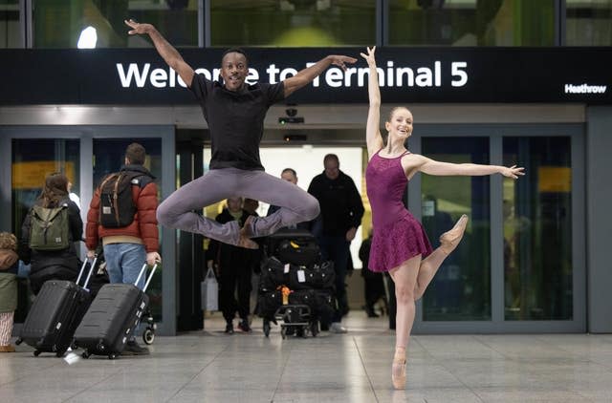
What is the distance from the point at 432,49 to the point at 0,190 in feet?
18.6

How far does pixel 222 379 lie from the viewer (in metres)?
9.79

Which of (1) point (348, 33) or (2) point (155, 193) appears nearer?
(2) point (155, 193)

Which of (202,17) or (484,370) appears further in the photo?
(202,17)

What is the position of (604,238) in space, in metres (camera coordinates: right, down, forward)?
(3.71, 0.46, 14.99)

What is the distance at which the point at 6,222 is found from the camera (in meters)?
15.1

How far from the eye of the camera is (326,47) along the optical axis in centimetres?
1480

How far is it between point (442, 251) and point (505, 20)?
6.73m

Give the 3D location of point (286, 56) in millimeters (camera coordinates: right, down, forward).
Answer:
(-237, -1754, 14617)

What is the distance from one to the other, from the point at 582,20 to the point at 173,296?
6179 mm

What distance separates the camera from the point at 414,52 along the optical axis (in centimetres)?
1466

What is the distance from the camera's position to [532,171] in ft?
50.4

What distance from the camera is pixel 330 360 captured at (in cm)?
1148

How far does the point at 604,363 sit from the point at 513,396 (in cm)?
286

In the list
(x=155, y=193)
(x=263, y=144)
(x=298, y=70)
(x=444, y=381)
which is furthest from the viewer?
(x=263, y=144)

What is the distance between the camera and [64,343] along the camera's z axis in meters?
12.4

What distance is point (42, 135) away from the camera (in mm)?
15188

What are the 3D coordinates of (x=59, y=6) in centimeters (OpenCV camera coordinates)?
(-310, -246, 1519)

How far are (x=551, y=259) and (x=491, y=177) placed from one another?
4.22 feet

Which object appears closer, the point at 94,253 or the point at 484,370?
the point at 484,370

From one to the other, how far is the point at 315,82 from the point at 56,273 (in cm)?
401

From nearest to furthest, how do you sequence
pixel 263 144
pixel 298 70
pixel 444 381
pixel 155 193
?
1. pixel 444 381
2. pixel 155 193
3. pixel 298 70
4. pixel 263 144

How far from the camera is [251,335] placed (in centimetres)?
1527
